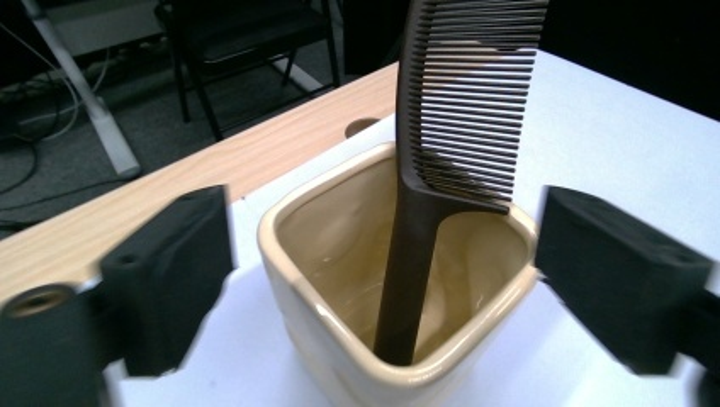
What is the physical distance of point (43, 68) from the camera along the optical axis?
143.7cm

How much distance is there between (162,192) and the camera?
1.034 feet

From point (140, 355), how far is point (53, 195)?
4.683 feet

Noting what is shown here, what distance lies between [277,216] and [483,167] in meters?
0.076

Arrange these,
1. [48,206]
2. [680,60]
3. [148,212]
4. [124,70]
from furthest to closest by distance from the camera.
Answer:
[124,70], [48,206], [680,60], [148,212]

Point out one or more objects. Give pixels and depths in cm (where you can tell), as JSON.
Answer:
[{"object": "dark brown comb", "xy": [440, 160], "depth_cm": 13.7}, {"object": "cream square cup", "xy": [357, 338]}]

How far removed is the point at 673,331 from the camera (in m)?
0.063

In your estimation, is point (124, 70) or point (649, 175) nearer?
point (649, 175)

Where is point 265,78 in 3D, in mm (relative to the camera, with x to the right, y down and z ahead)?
(-408, -540, 1589)

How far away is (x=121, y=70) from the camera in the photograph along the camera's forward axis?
161.6 centimetres

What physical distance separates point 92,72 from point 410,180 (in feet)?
6.019

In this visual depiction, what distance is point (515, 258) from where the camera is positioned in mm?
139

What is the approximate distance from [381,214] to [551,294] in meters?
0.133

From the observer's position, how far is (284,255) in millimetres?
123

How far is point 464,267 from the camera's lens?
0.177m

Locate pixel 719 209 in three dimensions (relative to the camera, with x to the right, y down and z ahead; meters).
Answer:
(0.280, 0.004, 0.286)

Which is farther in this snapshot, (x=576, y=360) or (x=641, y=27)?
(x=641, y=27)

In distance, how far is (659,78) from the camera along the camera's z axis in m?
0.815
